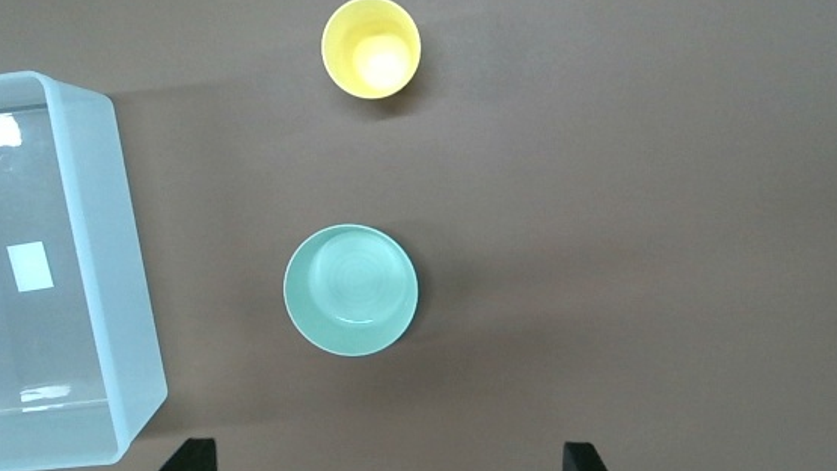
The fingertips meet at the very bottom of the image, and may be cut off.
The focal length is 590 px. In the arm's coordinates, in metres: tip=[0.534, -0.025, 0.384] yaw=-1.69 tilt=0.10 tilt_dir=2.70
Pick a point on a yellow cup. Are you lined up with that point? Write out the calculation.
Yellow cup: at (370, 41)
Where the gripper would land: (431, 221)
Gap right in the picture ≈ -0.051 m
Gap up in the picture ≈ 0.163 m
Picture right, in the arm's axes = (cos(yaw), sin(yaw)) = (cos(-1.69), sin(-1.69)) = (-0.119, -0.993)
Picture up, in the arm's axes = (-sin(yaw), cos(yaw)) = (0.993, -0.119)
Move = gap right × picture right + gap up × picture up = -0.051 × (-0.119, -0.993) + 0.163 × (0.993, -0.119) = (0.168, 0.031) m
New position = tip + move = (0.534, -0.025) + (0.168, 0.031) = (0.702, 0.006) m
Distance to move = √(0.168² + 0.031²) = 0.171 m
Lined up (within 0.02 m)? 0.171 ≥ 0.02, so no
